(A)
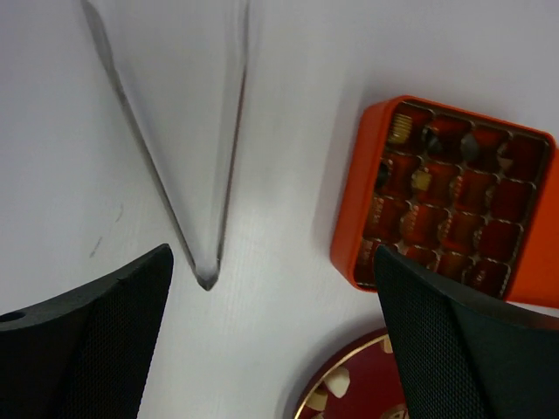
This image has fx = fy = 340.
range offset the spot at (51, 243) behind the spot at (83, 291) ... 23 centimeters.
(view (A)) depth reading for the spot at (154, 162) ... 32 centimeters.
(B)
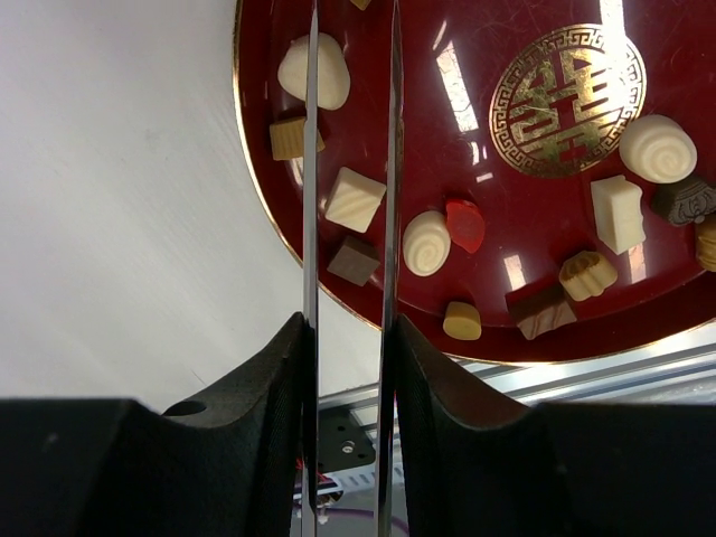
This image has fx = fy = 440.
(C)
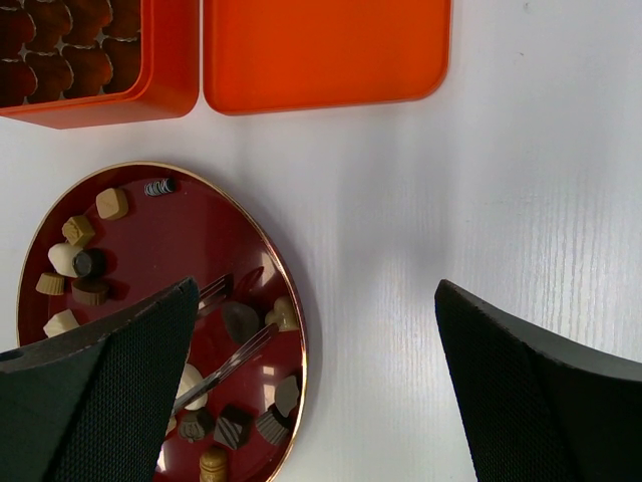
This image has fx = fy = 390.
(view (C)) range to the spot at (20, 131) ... 40 centimeters.
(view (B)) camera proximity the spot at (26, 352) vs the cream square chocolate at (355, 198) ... The cream square chocolate at (355, 198).
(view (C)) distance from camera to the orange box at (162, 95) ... 29 centimeters.
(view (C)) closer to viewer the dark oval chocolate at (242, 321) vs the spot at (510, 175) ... The spot at (510, 175).
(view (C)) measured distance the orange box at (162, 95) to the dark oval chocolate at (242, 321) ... 18 centimeters.
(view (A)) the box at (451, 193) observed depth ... 36 centimeters.
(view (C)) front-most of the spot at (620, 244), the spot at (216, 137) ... The spot at (620, 244).
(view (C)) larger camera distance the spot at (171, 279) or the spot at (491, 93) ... The spot at (171, 279).
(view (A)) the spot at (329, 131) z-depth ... 35 centimeters.
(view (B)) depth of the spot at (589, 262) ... 24 centimeters.
